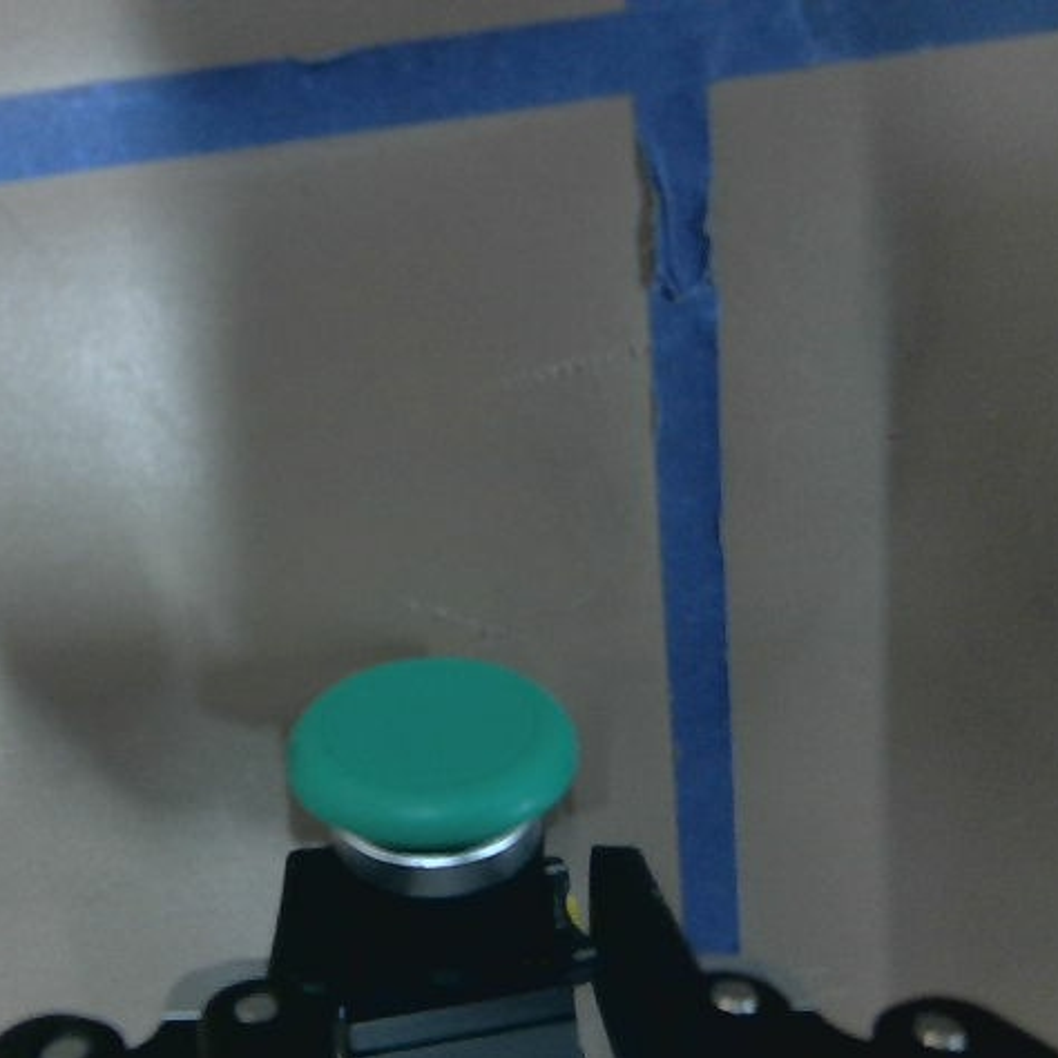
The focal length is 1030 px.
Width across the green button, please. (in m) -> About 0.038 metres across.
